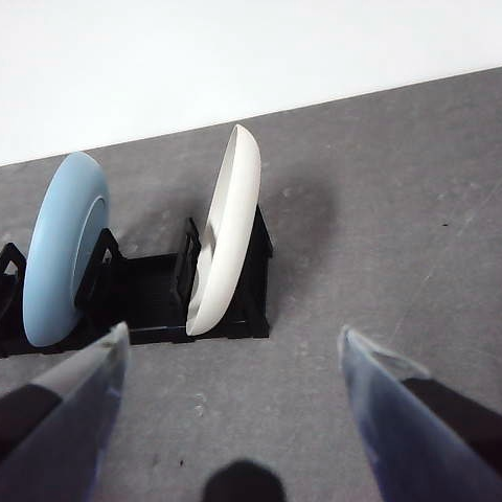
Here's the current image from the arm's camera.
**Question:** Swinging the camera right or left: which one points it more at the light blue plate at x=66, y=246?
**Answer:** left

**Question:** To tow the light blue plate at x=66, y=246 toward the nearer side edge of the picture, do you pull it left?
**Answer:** yes

